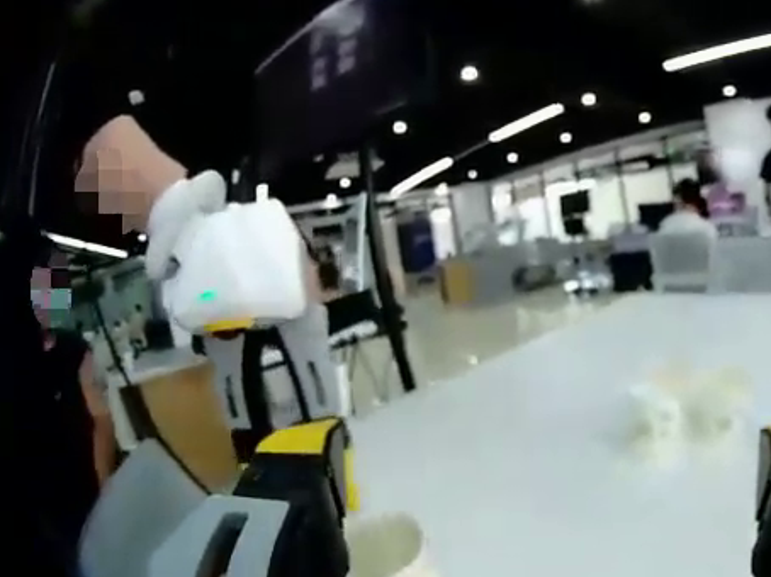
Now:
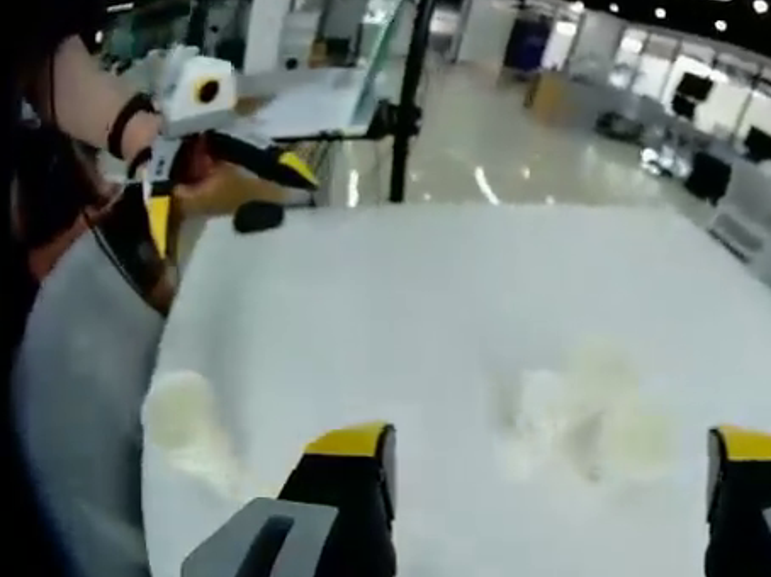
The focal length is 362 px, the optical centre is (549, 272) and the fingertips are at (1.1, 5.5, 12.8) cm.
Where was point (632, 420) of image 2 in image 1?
[718, 379]
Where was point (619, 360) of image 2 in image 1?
[676, 364]
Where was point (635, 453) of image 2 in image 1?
[738, 391]
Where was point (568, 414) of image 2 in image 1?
[678, 398]
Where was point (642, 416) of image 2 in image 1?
[727, 374]
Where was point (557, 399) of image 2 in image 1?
[665, 394]
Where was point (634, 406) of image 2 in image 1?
[714, 374]
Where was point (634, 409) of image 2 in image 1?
[716, 375]
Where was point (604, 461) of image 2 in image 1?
[725, 411]
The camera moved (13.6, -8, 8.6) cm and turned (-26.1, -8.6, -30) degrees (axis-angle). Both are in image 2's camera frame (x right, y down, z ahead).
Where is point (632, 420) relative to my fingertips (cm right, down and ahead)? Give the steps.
In image 1: (718, 379)
Lens distortion: too large to triangulate
Depth by eye ≈ 30.4 cm
Right of the camera ≈ 7.6 cm
Down from the camera ≈ 13.4 cm
From the fingertips = (right, down, depth) - fingertips = (7.6, 13.4, 30.4) - (1.1, 5.5, 12.8) = (6.5, 7.9, 17.6) cm
Is that point where the fingertips would close? no
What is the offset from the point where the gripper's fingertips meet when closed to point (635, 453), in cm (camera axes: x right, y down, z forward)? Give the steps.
In image 1: (738, 391)
Lens distortion: too large to triangulate
Depth by eye ≈ 28.0 cm
Right of the camera ≈ 7.5 cm
Down from the camera ≈ 15.8 cm
From the fingertips = (right, down, depth) - fingertips = (7.5, 15.8, 28.0) - (1.1, 5.5, 12.8) = (6.4, 10.3, 15.2) cm
Is that point where the fingertips would close? no
